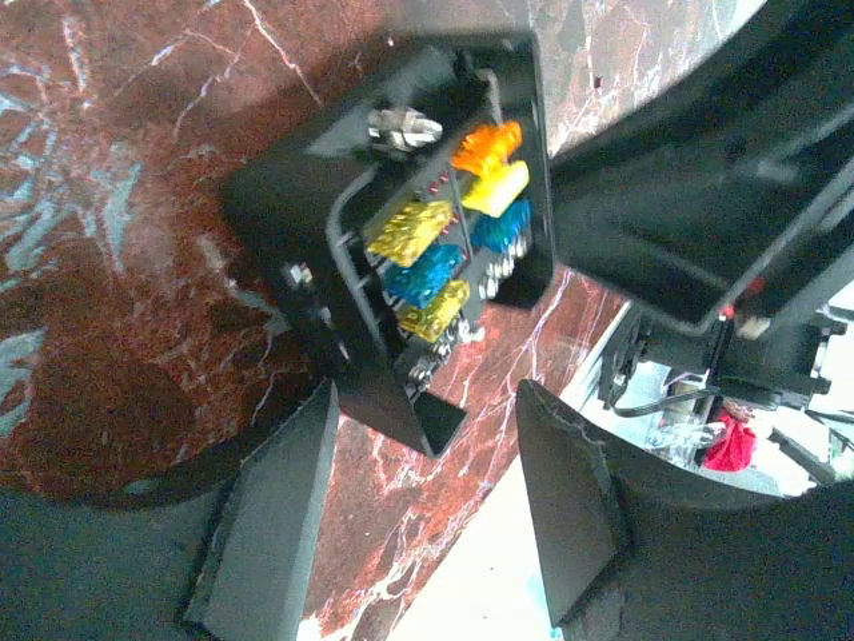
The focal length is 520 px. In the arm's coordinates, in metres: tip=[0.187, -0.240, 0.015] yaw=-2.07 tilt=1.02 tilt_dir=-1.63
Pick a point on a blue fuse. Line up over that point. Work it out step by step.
Blue fuse: at (416, 283)
Where the gripper would land: (406, 384)
Offset right in the image ≈ -0.009 m
Offset up in the image ≈ 0.037 m
Image right, in the arm's axes = (cos(yaw), sin(yaw)) = (cos(-2.07), sin(-2.07)) = (-0.479, -0.878)
Image up, in the arm's axes = (-sin(yaw), cos(yaw)) = (0.878, -0.479)
Move = offset right × image right + offset up × image up = -0.009 × (-0.479, -0.878) + 0.037 × (0.878, -0.479) = (0.037, -0.010) m
New position = tip + move = (0.187, -0.240) + (0.037, -0.010) = (0.224, -0.250) m
Length of the move = √(0.037² + (-0.010)²) = 0.038 m
Lined up before moving (within 0.02 m)? 0.038 ≥ 0.02, so no
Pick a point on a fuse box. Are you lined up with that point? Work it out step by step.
Fuse box: at (395, 217)
Where the gripper would land: (406, 384)
Offset right in the image ≈ -0.010 m
Offset up in the image ≈ 0.052 m
Image right, in the arm's axes = (cos(yaw), sin(yaw)) = (cos(-2.07), sin(-2.07)) = (-0.479, -0.878)
Image up, in the arm's axes = (-sin(yaw), cos(yaw)) = (0.878, -0.479)
Move = offset right × image right + offset up × image up = -0.010 × (-0.479, -0.878) + 0.052 × (0.878, -0.479) = (0.050, -0.016) m
New position = tip + move = (0.187, -0.240) + (0.050, -0.016) = (0.237, -0.256) m
Length of the move = √(0.050² + (-0.016)²) = 0.052 m
Lined up (within 0.02 m)? 0.052 ≥ 0.02, so no
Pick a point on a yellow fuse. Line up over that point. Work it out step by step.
Yellow fuse: at (429, 321)
Where the gripper would land: (406, 384)
Offset right in the image ≈ -0.007 m (as if seen from straight overhead; perspective puts the point's pixel right of the landing spot)
Offset up in the image ≈ 0.027 m
Image right, in the arm's axes = (cos(yaw), sin(yaw)) = (cos(-2.07), sin(-2.07)) = (-0.479, -0.878)
Image up, in the arm's axes = (-sin(yaw), cos(yaw)) = (0.878, -0.479)
Move = offset right × image right + offset up × image up = -0.007 × (-0.479, -0.878) + 0.027 × (0.878, -0.479) = (0.027, -0.007) m
New position = tip + move = (0.187, -0.240) + (0.027, -0.007) = (0.214, -0.247) m
Length of the move = √(0.027² + (-0.007)²) = 0.028 m
Lined up before moving (within 0.02 m)? 0.028 ≥ 0.02, so no
